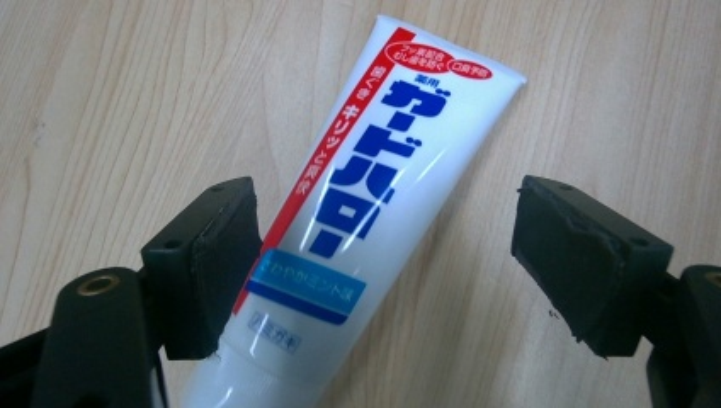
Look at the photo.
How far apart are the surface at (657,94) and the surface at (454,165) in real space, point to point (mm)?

83 mm.

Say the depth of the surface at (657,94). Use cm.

13.6 cm.

